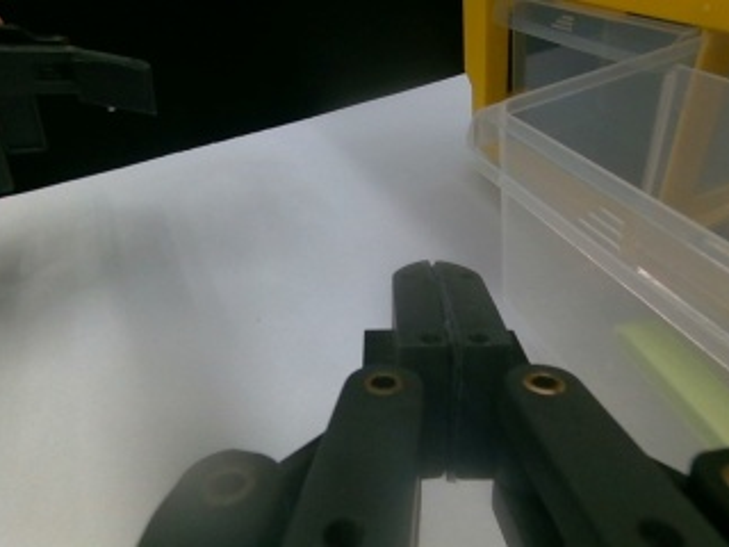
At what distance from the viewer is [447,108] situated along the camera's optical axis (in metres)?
0.394

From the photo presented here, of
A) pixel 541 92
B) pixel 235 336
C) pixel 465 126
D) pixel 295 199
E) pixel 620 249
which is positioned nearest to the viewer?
pixel 620 249

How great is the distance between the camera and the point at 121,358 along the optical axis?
9.15 inches

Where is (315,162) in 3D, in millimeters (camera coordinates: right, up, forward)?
(-34, 79, 355)

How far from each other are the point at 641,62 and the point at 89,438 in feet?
0.799

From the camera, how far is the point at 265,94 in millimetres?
558

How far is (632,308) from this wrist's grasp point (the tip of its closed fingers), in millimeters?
61

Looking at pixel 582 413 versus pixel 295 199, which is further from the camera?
pixel 295 199

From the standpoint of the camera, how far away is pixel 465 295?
0.094 m

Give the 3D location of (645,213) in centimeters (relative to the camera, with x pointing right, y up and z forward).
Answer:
(5.6, 1.2, 9.5)

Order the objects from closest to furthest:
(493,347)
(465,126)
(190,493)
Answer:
(190,493) < (493,347) < (465,126)

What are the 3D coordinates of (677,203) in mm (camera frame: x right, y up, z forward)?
(128, 28, 195)

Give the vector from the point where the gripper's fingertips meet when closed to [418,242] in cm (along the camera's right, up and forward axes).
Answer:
(1.5, 2.3, 15.6)

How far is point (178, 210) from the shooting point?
0.330m

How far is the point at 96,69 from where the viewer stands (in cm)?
23.8

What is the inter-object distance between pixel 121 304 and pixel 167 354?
5.3 centimetres

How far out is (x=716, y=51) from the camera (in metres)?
0.157

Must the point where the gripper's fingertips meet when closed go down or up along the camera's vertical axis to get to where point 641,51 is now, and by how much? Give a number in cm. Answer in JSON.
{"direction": "up", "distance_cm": 8.9}

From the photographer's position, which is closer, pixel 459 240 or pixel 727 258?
pixel 727 258

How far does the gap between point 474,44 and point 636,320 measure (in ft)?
0.656

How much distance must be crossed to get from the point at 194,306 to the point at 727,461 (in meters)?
0.236

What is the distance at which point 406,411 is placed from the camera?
0.212ft

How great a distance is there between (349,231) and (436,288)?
18.9 cm

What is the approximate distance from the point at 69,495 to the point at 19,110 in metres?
0.173

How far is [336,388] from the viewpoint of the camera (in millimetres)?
202

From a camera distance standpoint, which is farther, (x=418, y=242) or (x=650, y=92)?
(x=418, y=242)

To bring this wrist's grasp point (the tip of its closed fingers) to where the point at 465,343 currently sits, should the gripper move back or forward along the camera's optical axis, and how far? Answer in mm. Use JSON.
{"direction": "back", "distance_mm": 34}
